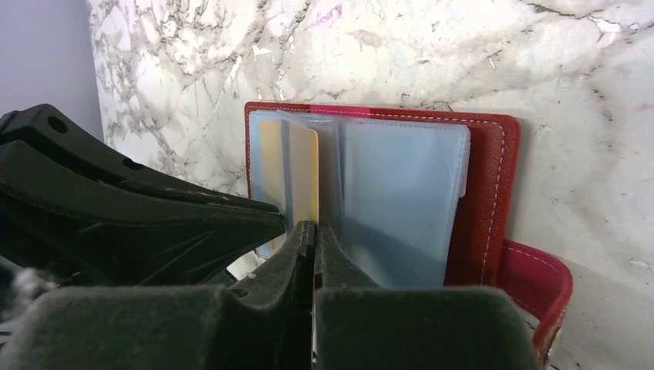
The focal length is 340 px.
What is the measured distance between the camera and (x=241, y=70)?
0.217m

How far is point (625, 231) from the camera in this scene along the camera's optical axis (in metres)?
0.090

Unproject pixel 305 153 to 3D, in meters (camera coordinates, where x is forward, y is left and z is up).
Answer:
(0.163, 0.012, 0.016)

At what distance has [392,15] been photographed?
131mm

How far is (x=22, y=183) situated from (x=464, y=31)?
159 mm

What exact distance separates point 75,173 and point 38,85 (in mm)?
557

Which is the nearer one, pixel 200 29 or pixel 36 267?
pixel 36 267

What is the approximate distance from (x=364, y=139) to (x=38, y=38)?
629mm

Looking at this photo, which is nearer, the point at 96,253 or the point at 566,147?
the point at 566,147

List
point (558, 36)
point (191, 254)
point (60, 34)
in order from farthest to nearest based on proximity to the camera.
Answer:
1. point (60, 34)
2. point (191, 254)
3. point (558, 36)

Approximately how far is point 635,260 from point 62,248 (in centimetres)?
19.2

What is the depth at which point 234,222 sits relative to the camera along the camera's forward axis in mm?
167

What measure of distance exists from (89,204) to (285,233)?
0.093 meters

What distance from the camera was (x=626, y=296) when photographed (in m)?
0.092

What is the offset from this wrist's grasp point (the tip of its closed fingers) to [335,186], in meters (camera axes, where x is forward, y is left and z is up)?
(0.007, -0.008, 0.019)

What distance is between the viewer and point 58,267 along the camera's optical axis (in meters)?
0.130

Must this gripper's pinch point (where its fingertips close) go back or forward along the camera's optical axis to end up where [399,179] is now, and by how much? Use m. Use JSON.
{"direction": "back", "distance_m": 0.021}

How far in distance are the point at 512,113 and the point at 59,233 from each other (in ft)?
0.559

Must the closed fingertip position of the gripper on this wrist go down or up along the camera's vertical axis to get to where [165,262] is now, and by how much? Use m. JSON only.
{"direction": "down", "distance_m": 0.019}

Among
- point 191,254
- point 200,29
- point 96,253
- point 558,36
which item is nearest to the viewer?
point 558,36

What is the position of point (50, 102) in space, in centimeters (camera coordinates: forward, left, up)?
(54.2, 45.6, 13.9)

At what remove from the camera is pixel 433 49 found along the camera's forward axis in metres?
0.121

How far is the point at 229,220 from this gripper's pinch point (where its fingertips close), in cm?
4.7

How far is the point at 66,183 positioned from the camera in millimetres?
127

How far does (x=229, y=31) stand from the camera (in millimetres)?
220

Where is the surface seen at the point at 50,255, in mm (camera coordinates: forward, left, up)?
(128, 107, -26)
